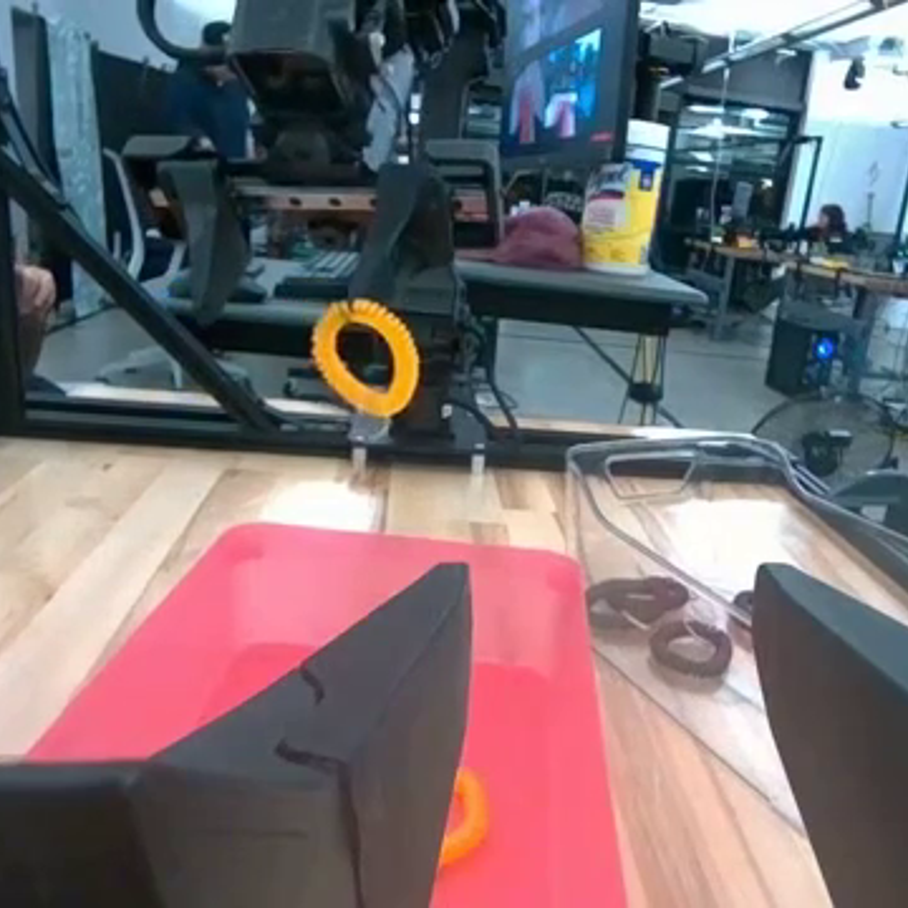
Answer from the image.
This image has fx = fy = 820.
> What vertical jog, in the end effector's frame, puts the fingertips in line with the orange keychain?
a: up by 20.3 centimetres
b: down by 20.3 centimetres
b
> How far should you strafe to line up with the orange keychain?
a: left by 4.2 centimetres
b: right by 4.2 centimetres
a
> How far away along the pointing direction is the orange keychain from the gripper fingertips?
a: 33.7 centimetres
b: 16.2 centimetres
b
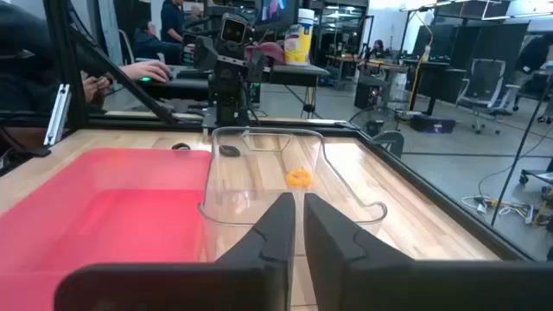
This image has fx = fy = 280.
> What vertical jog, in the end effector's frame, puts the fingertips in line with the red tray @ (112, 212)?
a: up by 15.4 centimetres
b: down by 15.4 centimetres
b
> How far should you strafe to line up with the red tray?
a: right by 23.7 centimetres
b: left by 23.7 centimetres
b
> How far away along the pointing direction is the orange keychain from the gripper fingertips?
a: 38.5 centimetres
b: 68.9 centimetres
a
